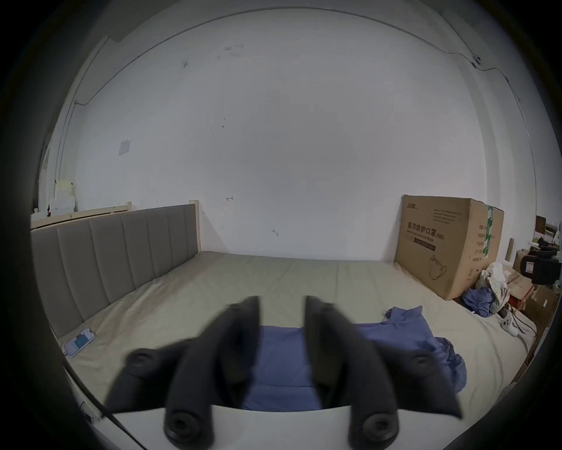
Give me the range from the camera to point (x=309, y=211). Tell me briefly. Looks like 109.0 centimeters.
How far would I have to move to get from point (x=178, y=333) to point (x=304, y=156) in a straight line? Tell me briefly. My estimate is 112.9 centimeters.
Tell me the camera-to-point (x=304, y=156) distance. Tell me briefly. 103.0 centimeters or so.
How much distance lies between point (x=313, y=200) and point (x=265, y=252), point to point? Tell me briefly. Somewhere around 49.4 centimeters.
